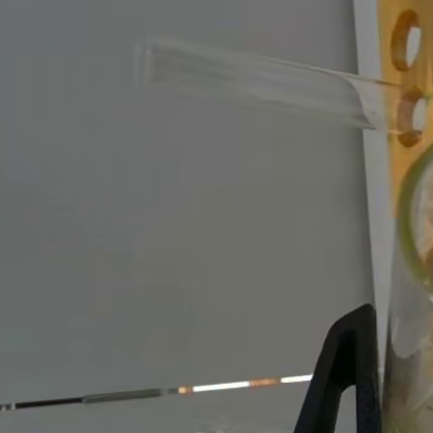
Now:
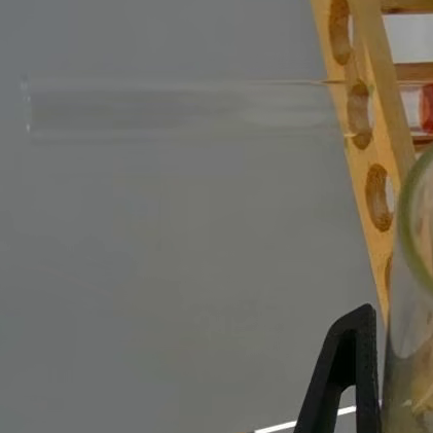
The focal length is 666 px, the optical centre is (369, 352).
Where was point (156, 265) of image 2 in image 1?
[157, 213]
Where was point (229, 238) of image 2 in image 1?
[229, 199]
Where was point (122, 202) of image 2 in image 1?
[133, 147]
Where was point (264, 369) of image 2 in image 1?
[244, 328]
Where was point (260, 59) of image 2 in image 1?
[282, 36]
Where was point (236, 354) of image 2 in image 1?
[219, 309]
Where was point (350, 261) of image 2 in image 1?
[335, 241]
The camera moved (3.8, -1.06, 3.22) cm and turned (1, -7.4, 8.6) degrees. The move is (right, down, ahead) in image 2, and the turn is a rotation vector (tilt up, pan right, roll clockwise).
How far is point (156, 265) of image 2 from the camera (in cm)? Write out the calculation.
In image 1: (157, 213)
Lens distortion: small
Without the rotation = (157, 213) rotated by (-1, 7.4, -8.6) degrees = (232, 255)
Shift in x = 232 - 156 = 76 px
Pixels from centre = 232 - 369 = -137 px
Depth = (focal length * move right - pixels from centre * move ahead) / shift = (666 * 3.8 - (-137) * 3.22) / 76 = (2530.8 - (-441.14)) / 76 = 2971.94 / 76 = 39.1 cm
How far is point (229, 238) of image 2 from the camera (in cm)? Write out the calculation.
In image 1: (229, 199)
Lens distortion: small
Without the rotation = (229, 199) rotated by (-1, 7.4, -8.6) degrees = (297, 230)
Shift in x = 297 - 229 = 68 px
Pixels from centre = 297 - 369 = -72 px
Depth = (focal length * move right - pixels from centre * move ahead) / shift = (666 * 3.8 - (-72) * 3.22) / 68 = (2530.8 - (-231.84)) / 68 = 2762.64 / 68 = 40.6 cm
